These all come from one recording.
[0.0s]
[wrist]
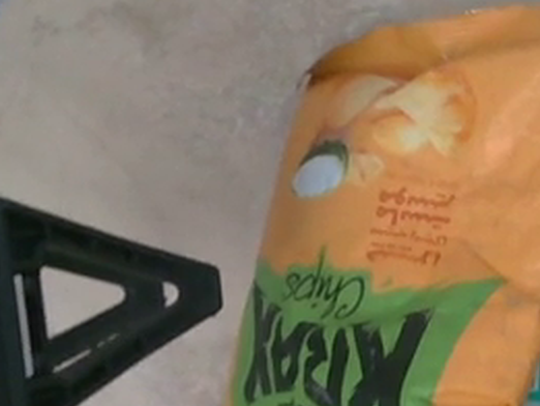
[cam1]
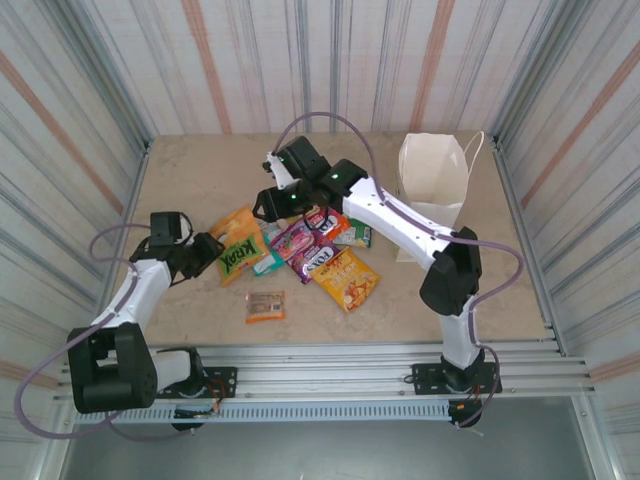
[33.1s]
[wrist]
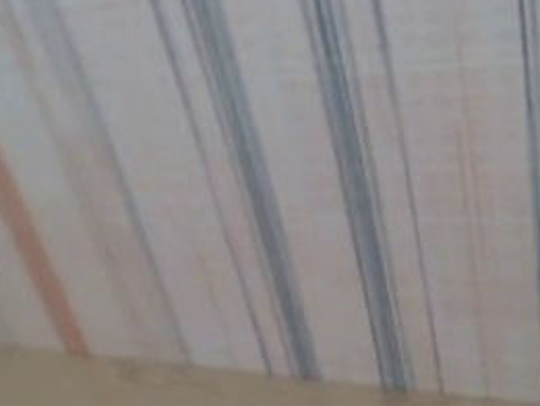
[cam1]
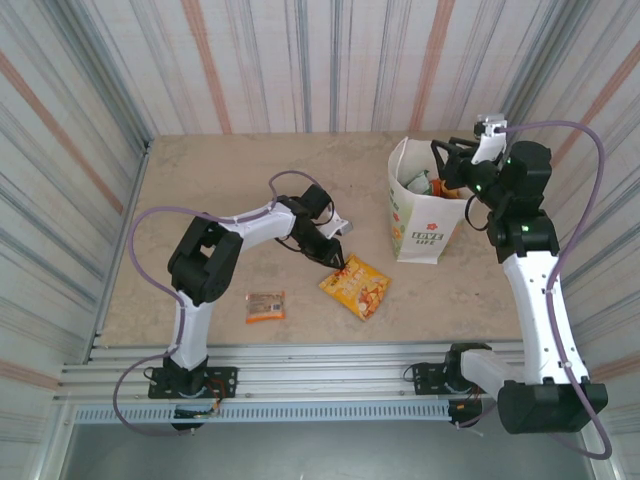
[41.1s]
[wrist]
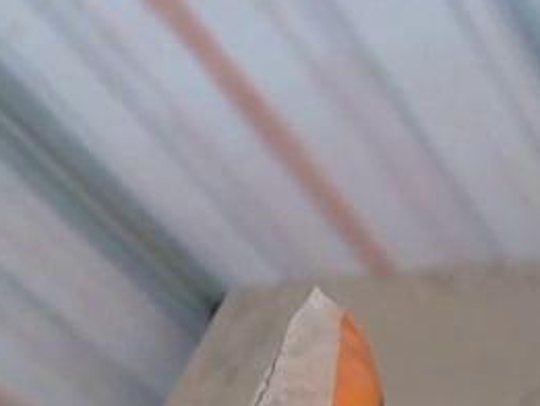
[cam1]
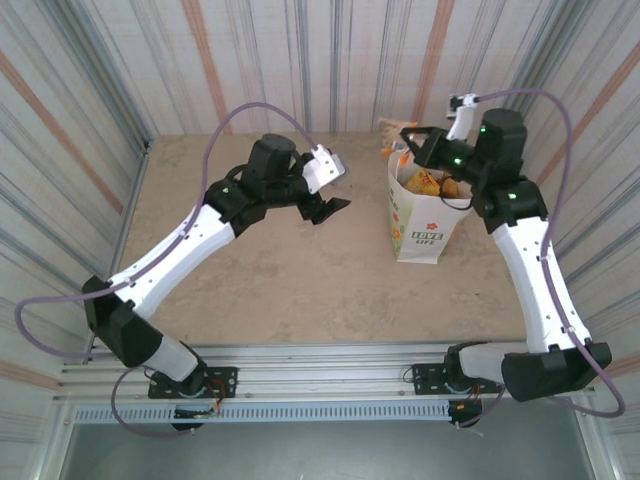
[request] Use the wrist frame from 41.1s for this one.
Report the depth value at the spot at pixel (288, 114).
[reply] approx. 72.2 centimetres
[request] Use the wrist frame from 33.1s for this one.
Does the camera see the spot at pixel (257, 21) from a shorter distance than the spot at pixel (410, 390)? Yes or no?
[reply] yes
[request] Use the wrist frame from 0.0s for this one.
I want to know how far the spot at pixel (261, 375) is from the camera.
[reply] approx. 30.9 centimetres
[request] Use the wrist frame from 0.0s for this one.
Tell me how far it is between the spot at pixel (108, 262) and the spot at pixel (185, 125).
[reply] approx. 17.5 centimetres
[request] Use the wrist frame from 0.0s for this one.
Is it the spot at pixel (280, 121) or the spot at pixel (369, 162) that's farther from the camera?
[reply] the spot at pixel (280, 121)
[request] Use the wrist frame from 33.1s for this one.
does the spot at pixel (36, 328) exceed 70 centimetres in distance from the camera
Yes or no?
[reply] yes
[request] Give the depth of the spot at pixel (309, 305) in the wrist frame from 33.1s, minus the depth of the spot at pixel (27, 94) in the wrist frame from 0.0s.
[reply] 19.7 centimetres
